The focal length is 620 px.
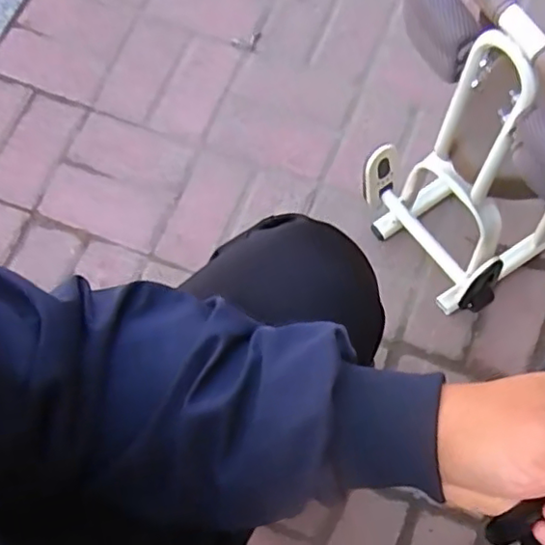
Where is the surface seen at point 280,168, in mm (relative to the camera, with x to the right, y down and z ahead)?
(15, -158, 1004)

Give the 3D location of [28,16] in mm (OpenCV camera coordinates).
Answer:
(-404, -421, 1149)

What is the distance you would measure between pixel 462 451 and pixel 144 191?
2.757ft

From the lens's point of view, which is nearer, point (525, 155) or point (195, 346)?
point (195, 346)

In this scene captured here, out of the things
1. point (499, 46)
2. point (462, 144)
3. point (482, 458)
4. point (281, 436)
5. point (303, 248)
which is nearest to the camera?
point (482, 458)

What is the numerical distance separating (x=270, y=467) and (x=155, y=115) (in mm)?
859

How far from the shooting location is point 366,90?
104.5cm

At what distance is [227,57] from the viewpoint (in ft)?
3.585

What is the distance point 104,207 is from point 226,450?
76.8cm

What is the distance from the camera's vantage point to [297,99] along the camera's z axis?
1057 mm

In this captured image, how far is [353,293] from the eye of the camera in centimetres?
44.9

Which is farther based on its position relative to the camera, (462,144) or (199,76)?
(199,76)

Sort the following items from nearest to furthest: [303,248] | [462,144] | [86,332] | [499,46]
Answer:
[86,332], [303,248], [499,46], [462,144]

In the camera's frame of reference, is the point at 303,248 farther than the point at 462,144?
No

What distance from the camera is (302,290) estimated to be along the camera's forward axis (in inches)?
17.65

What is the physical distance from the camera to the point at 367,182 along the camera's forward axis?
0.855 m

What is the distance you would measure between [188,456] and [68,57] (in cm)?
96.4

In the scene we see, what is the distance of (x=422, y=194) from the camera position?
954 mm

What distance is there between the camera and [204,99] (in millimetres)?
1076

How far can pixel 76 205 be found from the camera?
1.027 metres

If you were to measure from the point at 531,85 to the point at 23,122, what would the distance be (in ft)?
2.721

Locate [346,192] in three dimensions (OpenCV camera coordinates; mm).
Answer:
(120, -123, 1001)

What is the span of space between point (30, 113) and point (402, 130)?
1.977 feet
